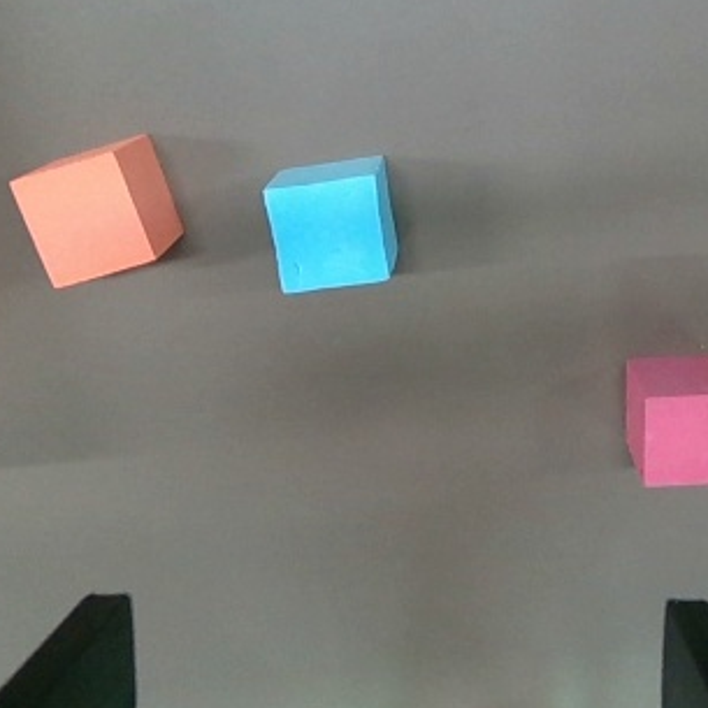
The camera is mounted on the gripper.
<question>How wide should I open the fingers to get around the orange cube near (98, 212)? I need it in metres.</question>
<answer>0.078 meters.</answer>
